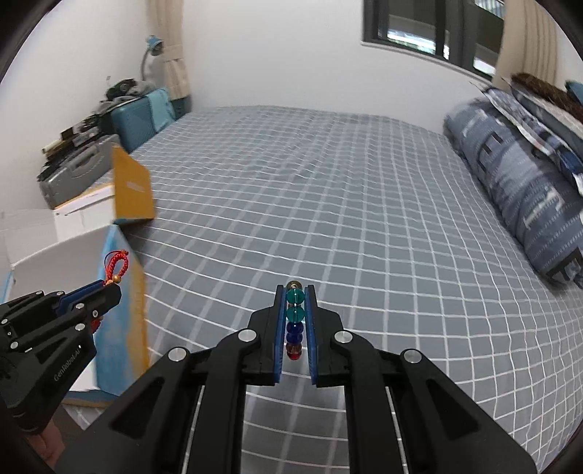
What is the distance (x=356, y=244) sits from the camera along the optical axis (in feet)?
1.332

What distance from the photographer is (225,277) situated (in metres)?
0.338

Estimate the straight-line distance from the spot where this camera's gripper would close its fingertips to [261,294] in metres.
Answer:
0.200

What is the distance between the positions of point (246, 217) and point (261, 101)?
2.892 feet

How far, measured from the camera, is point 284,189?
1.797ft

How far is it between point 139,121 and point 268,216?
0.971 m

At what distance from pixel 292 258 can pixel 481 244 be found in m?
0.455

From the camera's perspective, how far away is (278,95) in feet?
3.221

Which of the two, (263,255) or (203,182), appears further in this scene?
(203,182)

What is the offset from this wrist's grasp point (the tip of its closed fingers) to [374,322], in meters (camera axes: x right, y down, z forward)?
(0.104, 0.082, 0.154)

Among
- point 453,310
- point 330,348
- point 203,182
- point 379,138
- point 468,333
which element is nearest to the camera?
point 330,348

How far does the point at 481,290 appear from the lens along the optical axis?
307 mm

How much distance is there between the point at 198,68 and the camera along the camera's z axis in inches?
36.14

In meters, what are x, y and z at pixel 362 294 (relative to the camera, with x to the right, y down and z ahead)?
(0.097, 0.085, 0.320)

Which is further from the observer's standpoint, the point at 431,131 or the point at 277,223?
the point at 431,131

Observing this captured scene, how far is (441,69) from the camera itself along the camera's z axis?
2.168ft

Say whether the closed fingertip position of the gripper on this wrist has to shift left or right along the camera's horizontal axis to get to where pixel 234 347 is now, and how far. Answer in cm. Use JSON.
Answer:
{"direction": "left", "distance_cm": 2.2}

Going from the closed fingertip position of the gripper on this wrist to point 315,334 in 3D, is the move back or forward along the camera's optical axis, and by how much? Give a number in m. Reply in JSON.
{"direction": "back", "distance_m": 0.053}

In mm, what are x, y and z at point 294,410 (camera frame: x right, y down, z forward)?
(-3, 195, 197)

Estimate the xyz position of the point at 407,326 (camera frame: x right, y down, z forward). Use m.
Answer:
(0.156, 0.127, 0.274)

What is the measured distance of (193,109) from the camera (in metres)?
1.119

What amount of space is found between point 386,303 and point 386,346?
7.1cm

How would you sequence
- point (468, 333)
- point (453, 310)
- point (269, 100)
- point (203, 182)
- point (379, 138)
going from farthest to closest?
point (269, 100) → point (379, 138) → point (203, 182) → point (453, 310) → point (468, 333)

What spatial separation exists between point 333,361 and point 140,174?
1.594 feet

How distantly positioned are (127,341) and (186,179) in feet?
1.695

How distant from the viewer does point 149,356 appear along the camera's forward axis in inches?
8.98
